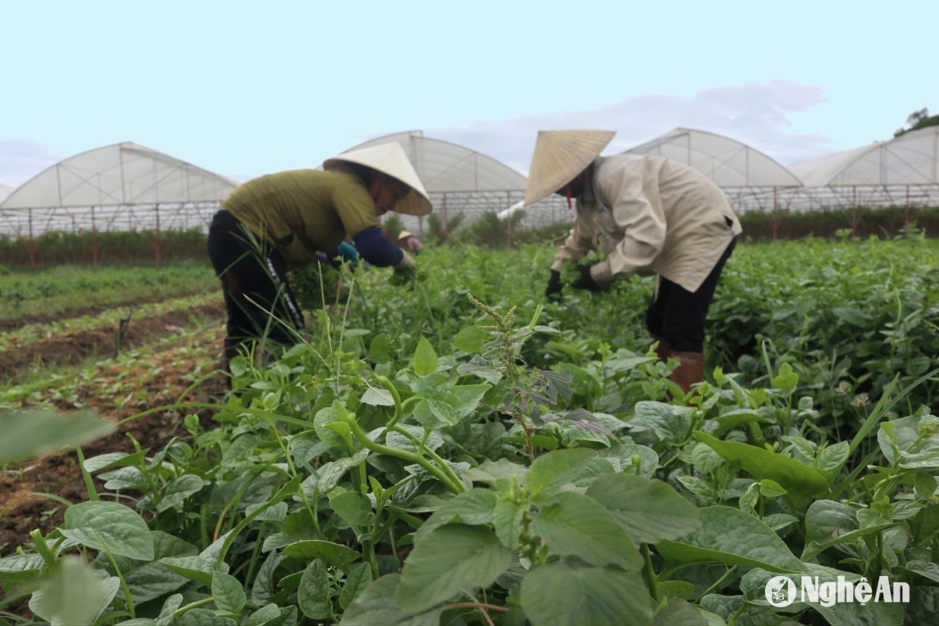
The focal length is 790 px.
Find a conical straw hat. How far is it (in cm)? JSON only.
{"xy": [392, 168], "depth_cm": 324.1}
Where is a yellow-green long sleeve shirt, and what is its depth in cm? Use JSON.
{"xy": [303, 210], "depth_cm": 310.9}
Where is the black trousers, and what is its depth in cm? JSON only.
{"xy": [251, 283], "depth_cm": 314.4}
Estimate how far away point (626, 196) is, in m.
2.833
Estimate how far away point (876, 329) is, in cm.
244.6
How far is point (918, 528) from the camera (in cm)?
120.0
